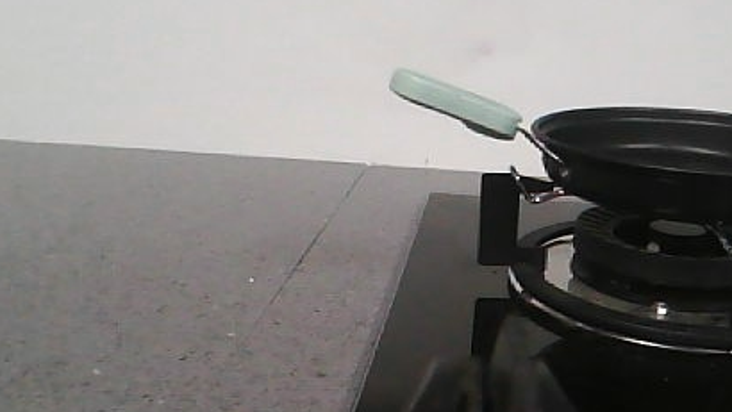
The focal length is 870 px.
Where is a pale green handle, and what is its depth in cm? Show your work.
Pixel: (490, 118)
Opposite edges: (391, 78), (517, 129)
Span in the image = √((517 − 391)² + (129 − 78)²) = 136 px
Physical span ≈ 6.5 cm
Distance from the camera = focal length × physical span ÷ span in the image = 870 × 6.5 ÷ 136 = 41.6 cm
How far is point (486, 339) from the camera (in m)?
0.403
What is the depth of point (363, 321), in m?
0.420
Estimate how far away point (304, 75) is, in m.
0.716
